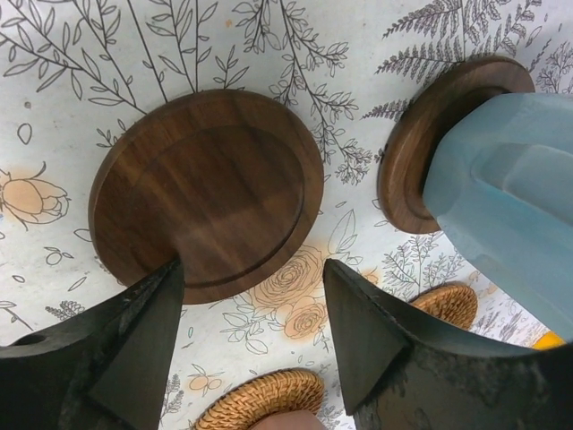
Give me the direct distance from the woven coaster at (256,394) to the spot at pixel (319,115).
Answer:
16.6 cm
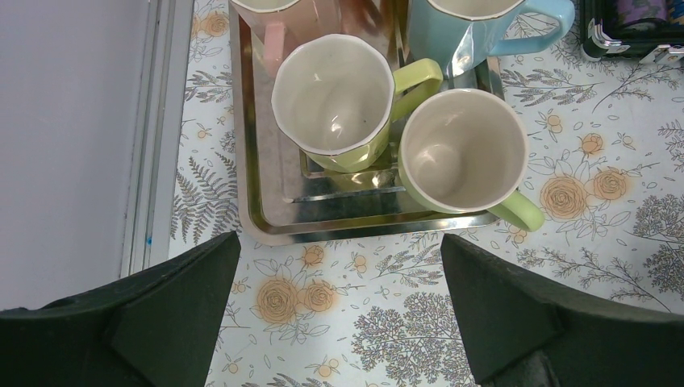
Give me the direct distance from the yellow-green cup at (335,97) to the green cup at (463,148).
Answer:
12.4 cm
